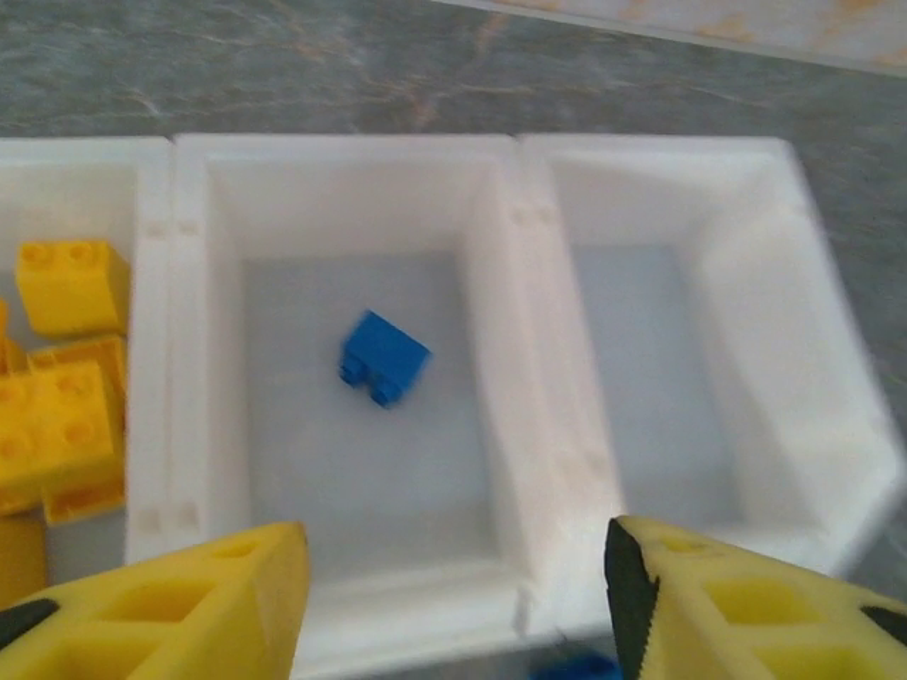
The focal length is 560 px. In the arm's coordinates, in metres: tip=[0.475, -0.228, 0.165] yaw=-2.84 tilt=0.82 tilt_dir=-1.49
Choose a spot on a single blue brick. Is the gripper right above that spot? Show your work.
Single blue brick: at (384, 359)
Spot straight below the gripper: (377, 544)
Error right in the picture ≈ -0.003 m
Error up in the picture ≈ 0.069 m
Picture right, in the arm's axes = (cos(yaw), sin(yaw)) = (cos(-2.84), sin(-2.84)) = (-0.955, -0.297)
Picture up, in the arm's axes = (-sin(yaw), cos(yaw)) = (0.297, -0.955)
Move = error right × picture right + error up × picture up = -0.003 × (-0.955, -0.297) + 0.069 × (0.297, -0.955) = (0.023, -0.065) m
New position = tip + move = (0.475, -0.228) + (0.023, -0.065) = (0.498, -0.293) m
Distance to move = √(0.023² + (-0.065)²) = 0.069 m
Lined up (within 0.02 m)? 0.069 ≥ 0.02, so no
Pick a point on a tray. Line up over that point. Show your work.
Tray: at (342, 149)
Spot straight below the gripper: (377, 544)
Error right in the picture ≈ -0.024 m
Error up in the picture ≈ 0.131 m
Picture right, in the arm's axes = (cos(yaw), sin(yaw)) = (cos(-2.84), sin(-2.84)) = (-0.955, -0.297)
Picture up, in the arm's axes = (-sin(yaw), cos(yaw)) = (0.297, -0.955)
Move = error right × picture right + error up × picture up = -0.024 × (-0.955, -0.297) + 0.131 × (0.297, -0.955) = (0.062, -0.118) m
New position = tip + move = (0.475, -0.228) + (0.062, -0.118) = (0.537, -0.346) m
Distance to move = √(0.062² + (-0.118)²) = 0.133 m
Lined up before moving (within 0.02 m)? 0.133 ≥ 0.02, so no
